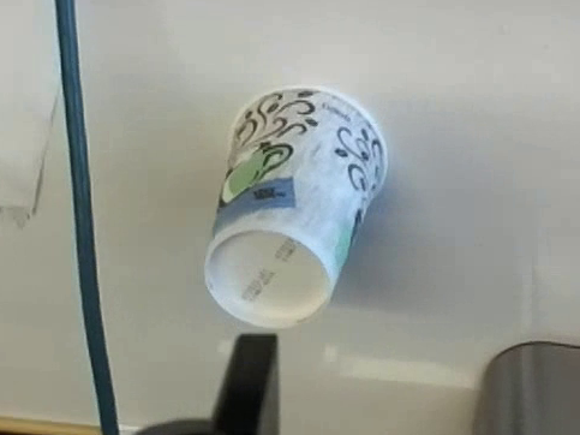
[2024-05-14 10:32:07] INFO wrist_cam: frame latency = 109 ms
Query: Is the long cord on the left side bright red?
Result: No, it's dark teal.
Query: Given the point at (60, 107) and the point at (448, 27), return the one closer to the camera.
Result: the point at (448, 27)
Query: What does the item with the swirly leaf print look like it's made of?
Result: It looks like it's made of paper.
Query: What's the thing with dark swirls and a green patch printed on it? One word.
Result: Cup
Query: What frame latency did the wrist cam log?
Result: The logged frame latency was 109 ms.
